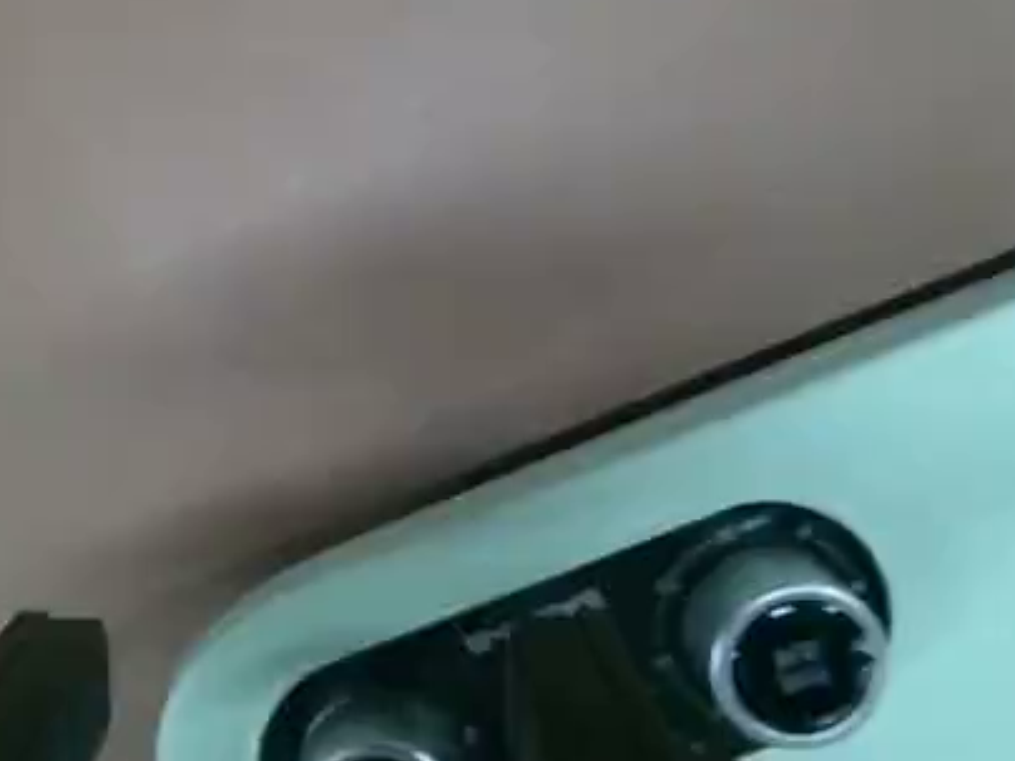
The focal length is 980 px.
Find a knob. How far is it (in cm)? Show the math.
Pixel: (785, 644)
Opposite edges: (719, 712), (845, 585)
Size in pixels = √((845 - 719)² + (712 - 585)²) = 179 px
Actual size ≈ 3.3 cm
Distance = focal length · actual size / size in pixels = 980 · 3.3 / 179 = 18.1 cm
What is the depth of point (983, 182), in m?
0.239
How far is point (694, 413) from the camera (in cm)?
20.4
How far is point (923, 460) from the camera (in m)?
0.191
